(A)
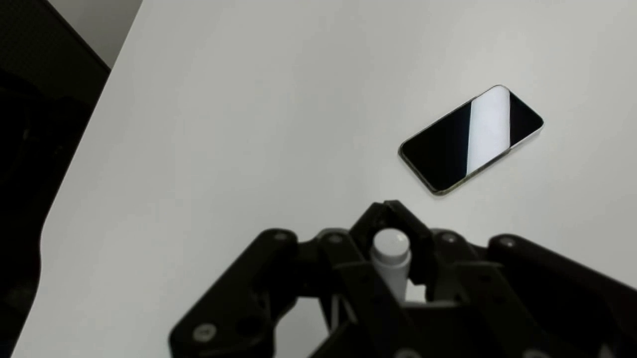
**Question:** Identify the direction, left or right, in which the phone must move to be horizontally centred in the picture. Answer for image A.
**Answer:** left

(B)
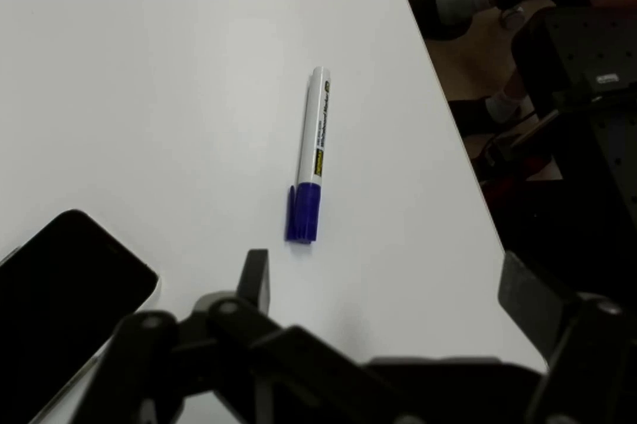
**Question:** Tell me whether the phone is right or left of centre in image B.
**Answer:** left

